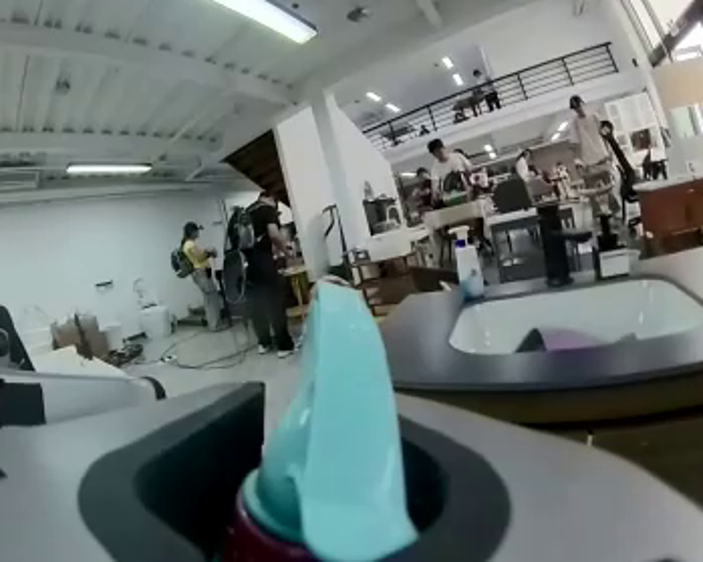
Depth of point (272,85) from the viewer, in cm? ~298.3 cm
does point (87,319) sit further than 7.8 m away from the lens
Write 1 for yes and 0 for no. 0
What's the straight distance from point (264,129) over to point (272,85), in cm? ~77.3 cm
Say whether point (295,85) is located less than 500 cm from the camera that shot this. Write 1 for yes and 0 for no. 1
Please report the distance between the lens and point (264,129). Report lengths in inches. ~144.5 in
